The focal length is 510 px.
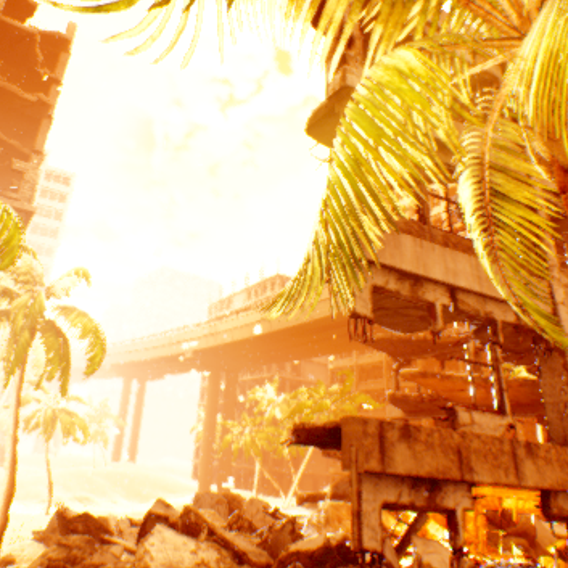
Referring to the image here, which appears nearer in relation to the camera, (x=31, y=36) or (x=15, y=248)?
(x=15, y=248)

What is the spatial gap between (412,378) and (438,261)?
14.1 m

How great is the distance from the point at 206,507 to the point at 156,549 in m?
10.3

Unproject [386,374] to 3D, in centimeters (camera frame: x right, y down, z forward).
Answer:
(1098, 946, 6195)

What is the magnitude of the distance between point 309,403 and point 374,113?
45.7m

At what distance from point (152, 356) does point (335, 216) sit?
76804 millimetres

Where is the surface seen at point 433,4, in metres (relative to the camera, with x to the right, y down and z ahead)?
(1.27, -2.43, 4.33)

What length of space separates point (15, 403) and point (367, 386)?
49386mm

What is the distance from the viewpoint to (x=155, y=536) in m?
12.3

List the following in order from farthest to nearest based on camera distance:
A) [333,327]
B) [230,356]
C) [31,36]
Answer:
[230,356] > [333,327] > [31,36]

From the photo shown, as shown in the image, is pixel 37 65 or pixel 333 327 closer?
pixel 37 65

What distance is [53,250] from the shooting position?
7511cm

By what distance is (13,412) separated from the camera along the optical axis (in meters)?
18.9

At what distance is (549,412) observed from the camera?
10.6m

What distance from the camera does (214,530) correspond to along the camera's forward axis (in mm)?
13111

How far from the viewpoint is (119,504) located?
6303cm

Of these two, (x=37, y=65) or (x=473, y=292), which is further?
(x=37, y=65)

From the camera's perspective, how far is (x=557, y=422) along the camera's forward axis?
34.4 ft

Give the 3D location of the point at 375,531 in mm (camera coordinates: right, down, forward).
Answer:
(1092, 3086, 7371)

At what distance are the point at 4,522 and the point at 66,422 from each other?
19.0 metres

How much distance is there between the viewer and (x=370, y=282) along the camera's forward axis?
8440 mm

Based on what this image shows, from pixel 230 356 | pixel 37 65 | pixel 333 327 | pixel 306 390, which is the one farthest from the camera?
pixel 230 356

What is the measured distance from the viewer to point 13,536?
23236 millimetres
